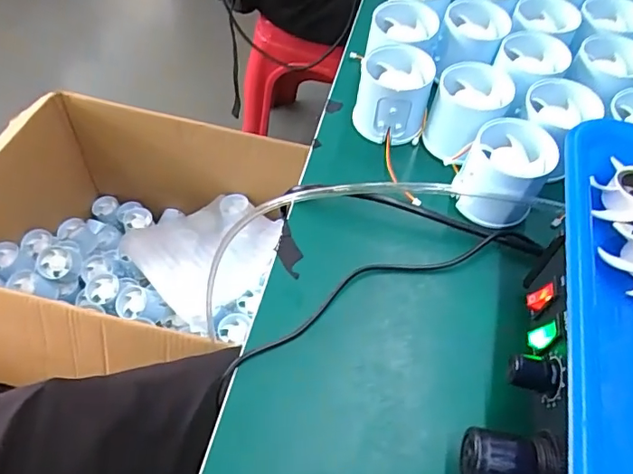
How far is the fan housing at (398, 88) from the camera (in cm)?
38.6
